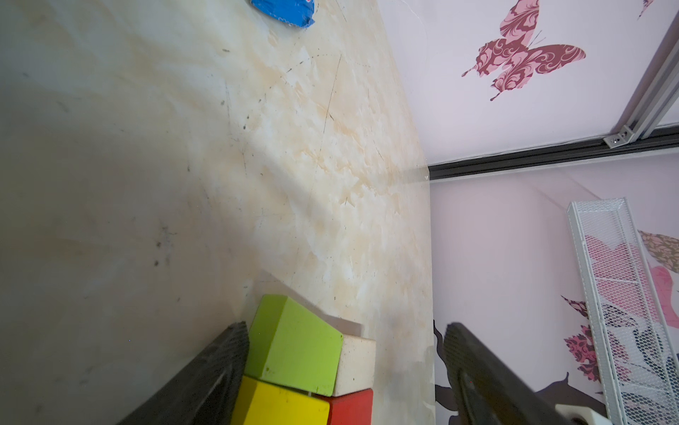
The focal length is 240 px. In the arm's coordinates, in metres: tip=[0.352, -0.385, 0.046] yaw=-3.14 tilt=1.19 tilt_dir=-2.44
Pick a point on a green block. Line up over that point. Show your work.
Green block: pixel (294, 343)
Going straight down, the gripper lands at: (300, 330)
Error right in the image ≈ -0.004 m
Error up in the image ≈ -0.004 m
Image right, in the arm's axes = (cos(yaw), sin(yaw)) = (cos(-3.14), sin(-3.14)) = (-1.000, -0.002)
Image up, in the arm's axes = (-sin(yaw), cos(yaw)) = (0.002, -1.000)
Move = error right * image right + error up * image up = -0.004 * (-1.000, -0.002) + (-0.004) * (0.002, -1.000) = (0.004, 0.004) m
Goal = tip + move = (0.352, -0.385) + (0.004, 0.004) = (0.356, -0.381) m
Length of the move = sqrt(0.004^2 + 0.004^2) = 0.006 m
Lined up before moving (within 0.02 m)? 0.006 < 0.02, so yes
